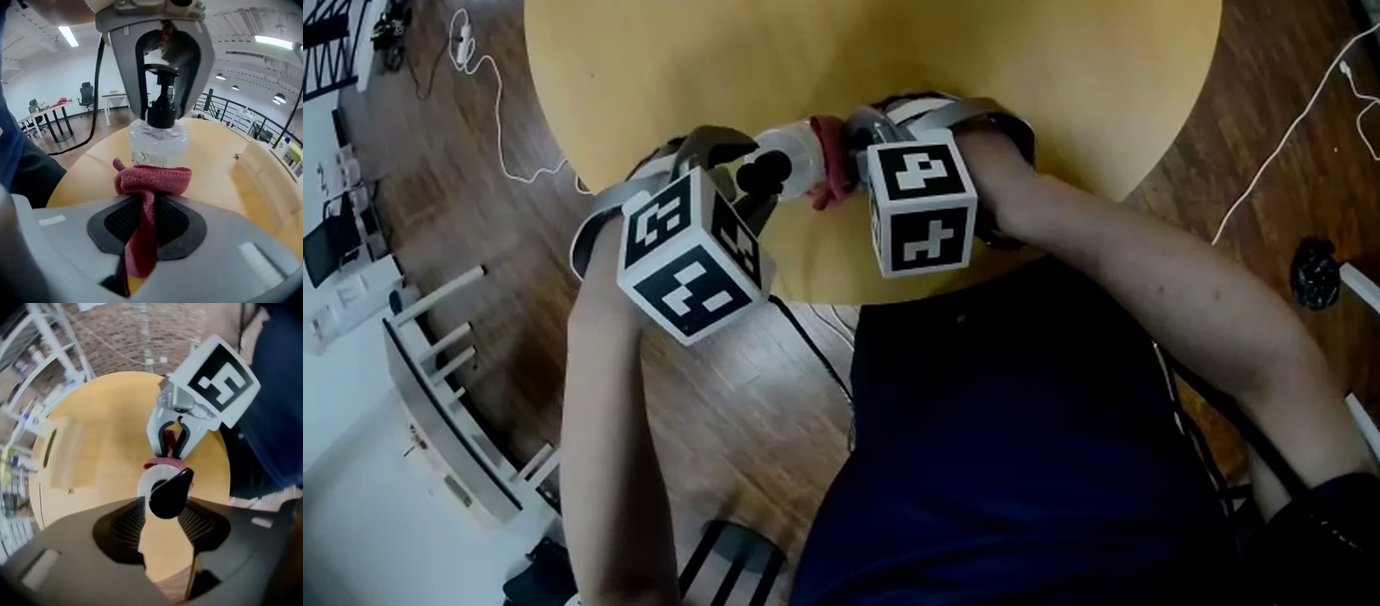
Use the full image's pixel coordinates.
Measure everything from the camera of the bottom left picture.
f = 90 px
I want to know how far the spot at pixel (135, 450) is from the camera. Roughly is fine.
The depth is 25 centimetres.

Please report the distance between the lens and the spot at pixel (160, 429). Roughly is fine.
Depth: 13 centimetres.

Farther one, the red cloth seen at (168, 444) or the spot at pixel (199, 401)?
That would be the red cloth seen at (168, 444).

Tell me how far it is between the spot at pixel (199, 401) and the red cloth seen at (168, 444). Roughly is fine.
Somewhere around 11 centimetres.

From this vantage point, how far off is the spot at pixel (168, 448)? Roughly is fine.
Approximately 17 centimetres.

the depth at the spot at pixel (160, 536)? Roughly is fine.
18 centimetres, roughly.

